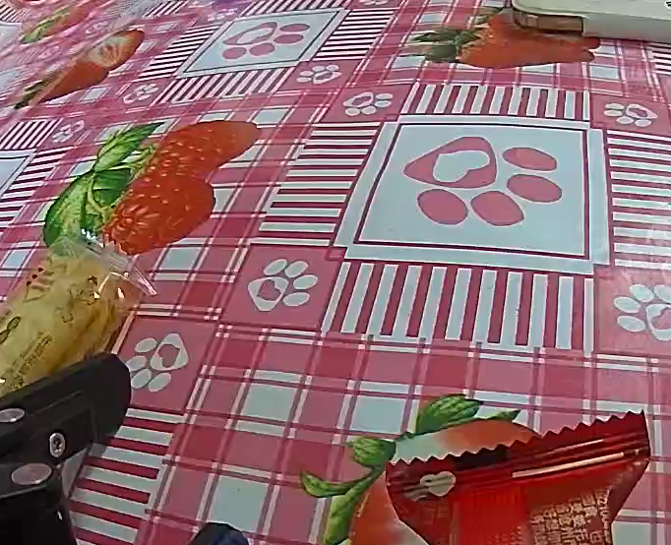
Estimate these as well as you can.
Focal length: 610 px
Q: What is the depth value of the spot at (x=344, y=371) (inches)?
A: roughly 5.5 inches
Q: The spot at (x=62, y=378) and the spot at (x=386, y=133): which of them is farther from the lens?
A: the spot at (x=386, y=133)
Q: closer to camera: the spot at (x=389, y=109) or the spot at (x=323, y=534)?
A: the spot at (x=323, y=534)
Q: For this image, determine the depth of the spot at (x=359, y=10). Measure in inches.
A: roughly 12.0 inches
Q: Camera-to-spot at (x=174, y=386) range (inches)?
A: roughly 5.9 inches
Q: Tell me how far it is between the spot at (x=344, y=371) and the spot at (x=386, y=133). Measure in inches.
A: roughly 3.9 inches
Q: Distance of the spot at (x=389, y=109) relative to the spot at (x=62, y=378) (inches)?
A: roughly 5.8 inches
